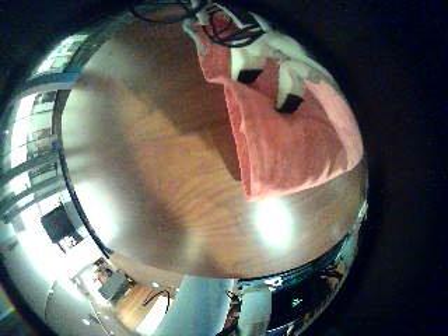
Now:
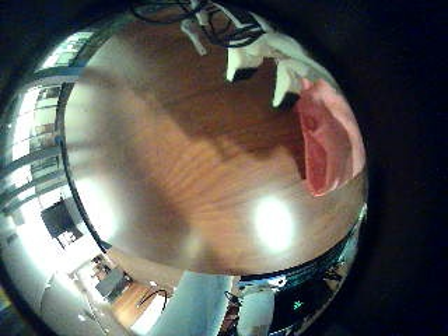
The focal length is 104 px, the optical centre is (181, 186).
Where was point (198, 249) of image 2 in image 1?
[198, 253]
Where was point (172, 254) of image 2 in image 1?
[173, 257]
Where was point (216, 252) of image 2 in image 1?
[215, 256]
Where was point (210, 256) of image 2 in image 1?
[210, 260]
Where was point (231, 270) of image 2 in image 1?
[230, 274]
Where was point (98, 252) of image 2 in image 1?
[100, 256]
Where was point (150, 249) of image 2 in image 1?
[151, 253]
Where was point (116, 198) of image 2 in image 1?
[116, 202]
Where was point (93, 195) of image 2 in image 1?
[93, 199]
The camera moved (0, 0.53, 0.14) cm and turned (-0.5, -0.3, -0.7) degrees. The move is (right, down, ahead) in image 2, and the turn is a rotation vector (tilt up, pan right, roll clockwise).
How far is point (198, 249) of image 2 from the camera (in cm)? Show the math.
Match in image 1: (198, 253)
Lens distortion: too large to triangulate
Estimated depth ~ 11.8 cm
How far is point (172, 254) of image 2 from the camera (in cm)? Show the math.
Match in image 1: (173, 257)
Lens distortion: too large to triangulate
Estimated depth ~ 14.3 cm
